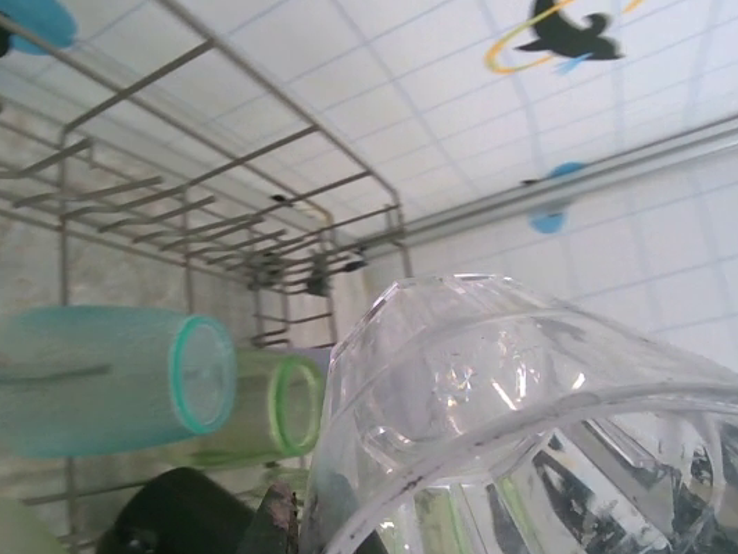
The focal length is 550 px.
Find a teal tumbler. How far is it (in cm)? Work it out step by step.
Position in the image: (96, 378)
Edges: (105, 307), (105, 453)
Span in pixels = 453 - 307 = 146 px
Physical span: about 6.7 cm
Distance = focal length * physical span / span in pixels = 550 * 6.7 / 146 = 25.2 cm
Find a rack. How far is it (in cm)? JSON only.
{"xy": [290, 270], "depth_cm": 55.3}
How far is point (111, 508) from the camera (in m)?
0.35
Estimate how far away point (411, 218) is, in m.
0.84
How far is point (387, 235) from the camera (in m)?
0.83
